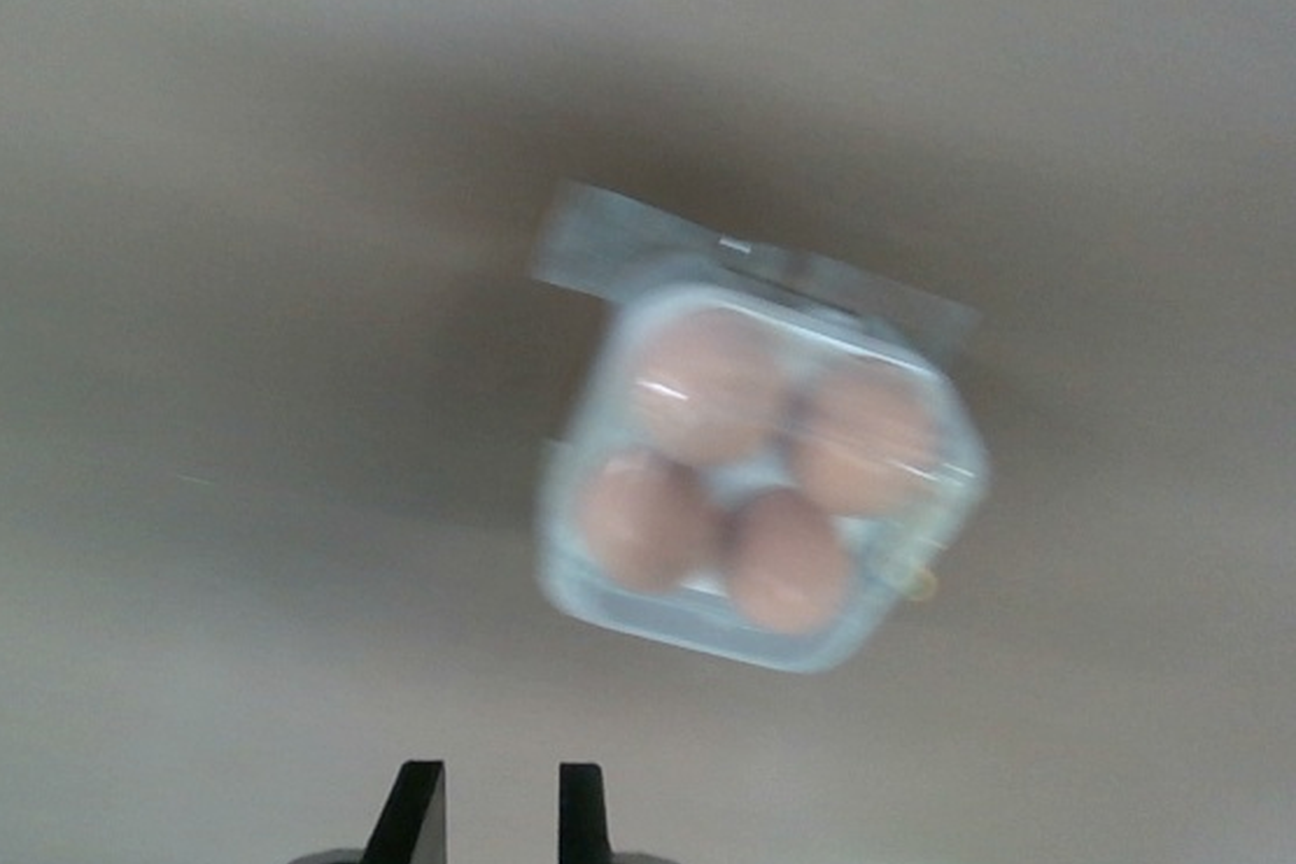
Q: Jaw opening for the orange-brown egg at (786, 557)? [cm]
A: It measures about 3.9 cm.
Q: What depth would a depth sensor at the camera report for the orange-brown egg at (786, 557)? [cm]
A: It's 27.7 cm away.
